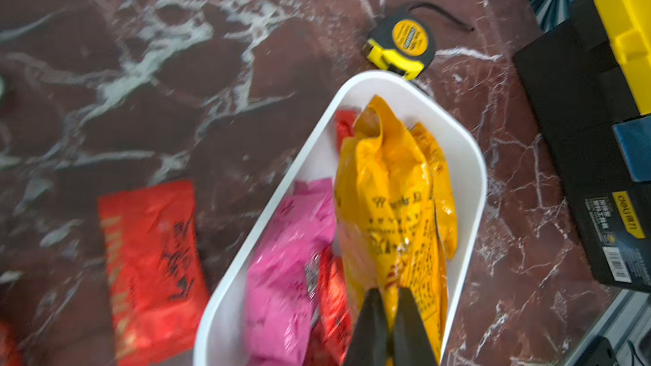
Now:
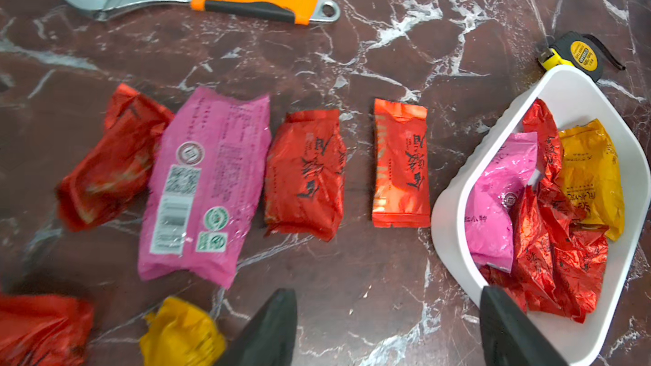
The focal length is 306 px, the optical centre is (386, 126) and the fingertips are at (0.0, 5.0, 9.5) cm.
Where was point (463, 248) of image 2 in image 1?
out of view
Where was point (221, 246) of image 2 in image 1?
out of view
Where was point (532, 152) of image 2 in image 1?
[325, 205]
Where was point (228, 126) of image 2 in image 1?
out of view
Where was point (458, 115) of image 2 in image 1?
[252, 163]
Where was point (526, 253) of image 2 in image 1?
[335, 330]
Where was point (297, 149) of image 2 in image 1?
out of view
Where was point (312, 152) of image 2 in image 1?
out of view
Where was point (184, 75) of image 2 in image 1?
out of view
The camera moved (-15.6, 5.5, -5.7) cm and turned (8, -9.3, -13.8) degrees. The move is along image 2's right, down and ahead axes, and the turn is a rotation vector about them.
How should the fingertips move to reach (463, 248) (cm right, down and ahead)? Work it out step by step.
Match in image 1: out of view, so can't triangulate
Estimated depth ≈ 21.6 cm
Right of the camera ≈ 5.5 cm
Down from the camera ≈ 8.1 cm
Offset = (right, down, depth) - fingertips = (5.5, 8.1, 21.6) - (0.0, 5.0, 9.5) = (5.5, 3.1, 12.1) cm
If I closed now, would that point be between the fingertips? no
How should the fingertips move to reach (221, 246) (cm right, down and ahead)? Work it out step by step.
Match in image 1: out of view, so can't triangulate
Estimated depth ≈ 19.4 cm
Right of the camera ≈ -10.5 cm
Down from the camera ≈ 7.1 cm
Offset = (right, down, depth) - fingertips = (-10.5, 7.1, 19.4) - (0.0, 5.0, 9.5) = (-10.5, 2.1, 9.9) cm
If I closed now, would that point be between the fingertips? no
